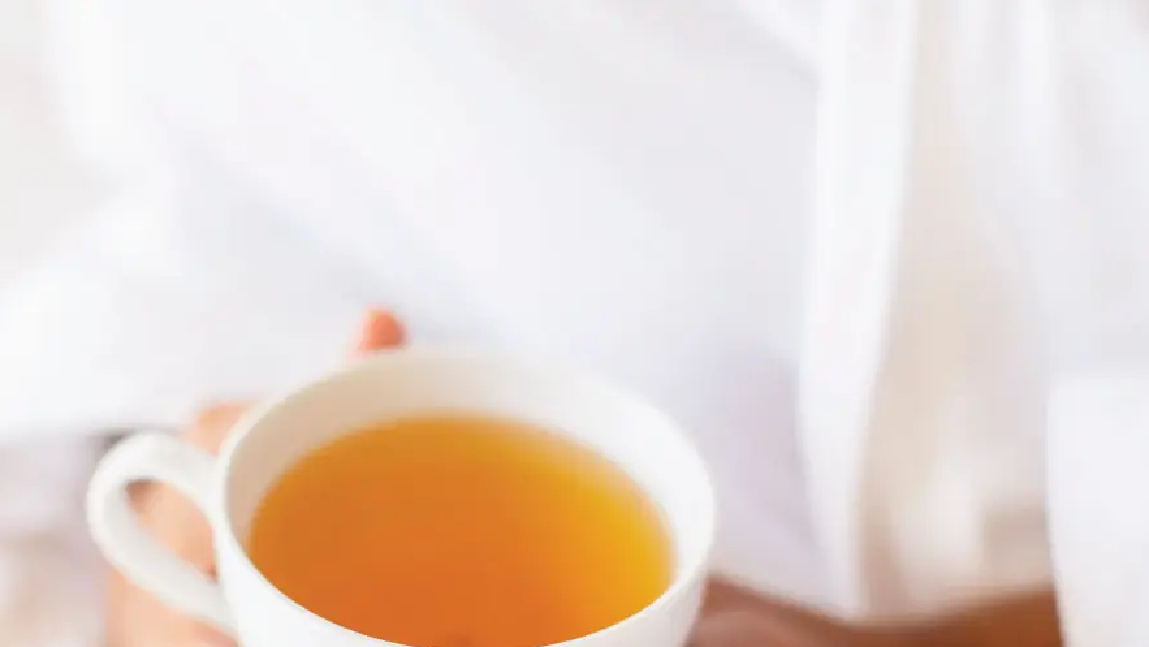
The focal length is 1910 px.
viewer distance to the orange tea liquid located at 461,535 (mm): 401
